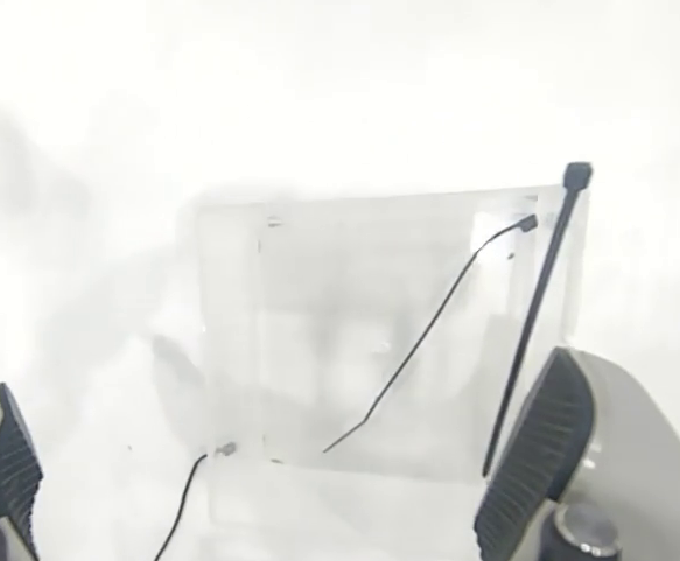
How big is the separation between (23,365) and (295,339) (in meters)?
0.12

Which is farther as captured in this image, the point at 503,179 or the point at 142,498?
the point at 142,498

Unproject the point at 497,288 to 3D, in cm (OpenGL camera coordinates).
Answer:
(4.6, -0.4, -16.8)

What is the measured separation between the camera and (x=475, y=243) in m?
0.17

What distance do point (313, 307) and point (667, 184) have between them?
0.10 metres

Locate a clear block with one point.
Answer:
[363, 296]

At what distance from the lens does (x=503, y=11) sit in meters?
0.17

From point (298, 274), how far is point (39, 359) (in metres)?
0.12

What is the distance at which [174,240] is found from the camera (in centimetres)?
18.4

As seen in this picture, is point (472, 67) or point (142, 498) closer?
point (472, 67)

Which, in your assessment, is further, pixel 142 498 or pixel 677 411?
pixel 142 498

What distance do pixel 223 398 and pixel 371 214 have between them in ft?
0.27

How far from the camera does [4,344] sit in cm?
19.7

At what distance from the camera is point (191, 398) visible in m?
0.18

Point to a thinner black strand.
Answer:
(528, 223)

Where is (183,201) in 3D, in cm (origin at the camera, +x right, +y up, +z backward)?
(-5.6, 2.7, -18.3)

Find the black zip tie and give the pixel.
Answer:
(542, 283)

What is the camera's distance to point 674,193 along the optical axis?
0.16 metres

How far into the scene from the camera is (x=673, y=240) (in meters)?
0.16

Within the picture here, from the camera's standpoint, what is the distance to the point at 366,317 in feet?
0.57
